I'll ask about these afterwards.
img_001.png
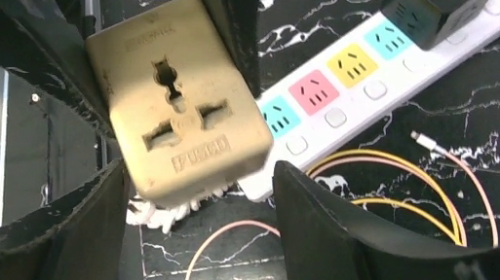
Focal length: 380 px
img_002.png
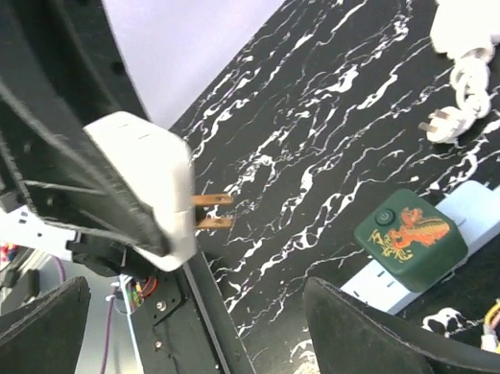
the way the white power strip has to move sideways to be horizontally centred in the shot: left.
